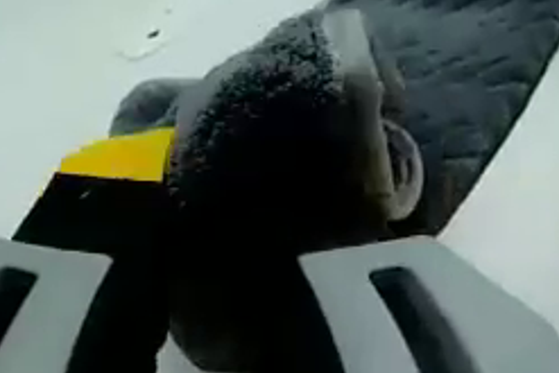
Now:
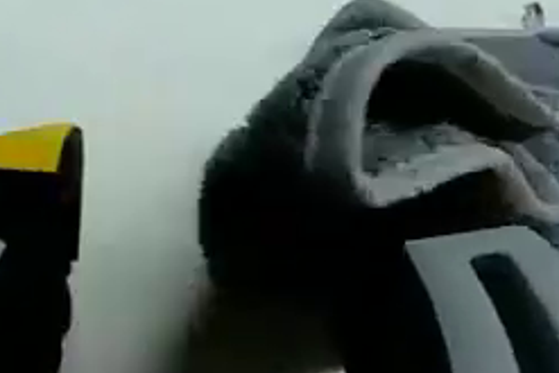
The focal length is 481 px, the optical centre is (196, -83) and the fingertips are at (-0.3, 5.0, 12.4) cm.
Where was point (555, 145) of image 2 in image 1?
[390, 112]
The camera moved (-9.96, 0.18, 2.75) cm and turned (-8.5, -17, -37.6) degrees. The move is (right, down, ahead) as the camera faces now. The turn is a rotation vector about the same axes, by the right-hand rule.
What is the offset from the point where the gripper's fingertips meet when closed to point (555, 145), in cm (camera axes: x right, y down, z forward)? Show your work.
Match in image 1: (390, 112)
Lens distortion: too large to triangulate
Estimated depth ≈ 16.6 cm
Right of the camera ≈ 17.6 cm
Down from the camera ≈ 11.2 cm
Offset = (right, down, depth) - fingertips = (17.6, 11.2, 16.6) - (-0.3, 5.0, 12.4) = (17.9, 6.2, 4.2) cm
Between the fingers? no
